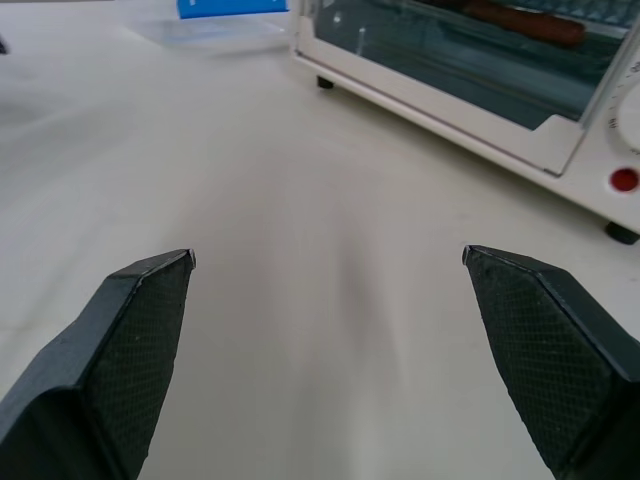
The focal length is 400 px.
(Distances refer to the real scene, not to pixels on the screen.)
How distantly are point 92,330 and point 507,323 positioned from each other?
0.257 ft

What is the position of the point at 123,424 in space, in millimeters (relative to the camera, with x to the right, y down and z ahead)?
(-31, 30, 64)

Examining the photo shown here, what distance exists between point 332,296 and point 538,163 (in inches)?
6.13

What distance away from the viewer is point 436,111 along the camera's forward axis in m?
0.27

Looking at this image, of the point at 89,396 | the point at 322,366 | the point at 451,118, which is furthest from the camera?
the point at 451,118

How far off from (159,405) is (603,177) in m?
0.25

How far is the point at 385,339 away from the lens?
168mm

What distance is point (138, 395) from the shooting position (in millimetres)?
68

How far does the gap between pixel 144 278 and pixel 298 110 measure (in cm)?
29.1

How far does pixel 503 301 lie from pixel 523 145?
193mm

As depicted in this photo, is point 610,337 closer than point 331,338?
Yes

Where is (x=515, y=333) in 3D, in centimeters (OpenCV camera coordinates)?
(4.0, 1.9, 7.9)

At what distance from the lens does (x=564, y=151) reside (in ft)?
0.74

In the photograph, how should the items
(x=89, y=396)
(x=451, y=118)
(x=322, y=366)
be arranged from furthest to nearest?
(x=451, y=118) → (x=322, y=366) → (x=89, y=396)

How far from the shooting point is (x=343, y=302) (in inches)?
7.14

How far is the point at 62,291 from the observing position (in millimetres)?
176

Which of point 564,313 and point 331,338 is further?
point 331,338

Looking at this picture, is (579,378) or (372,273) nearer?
(579,378)

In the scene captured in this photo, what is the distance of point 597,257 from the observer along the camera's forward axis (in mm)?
227

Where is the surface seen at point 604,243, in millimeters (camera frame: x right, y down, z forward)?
(175, 3, 236)

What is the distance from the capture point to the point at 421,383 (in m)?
0.15

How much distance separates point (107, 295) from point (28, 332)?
12.5 centimetres

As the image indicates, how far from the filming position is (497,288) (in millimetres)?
87
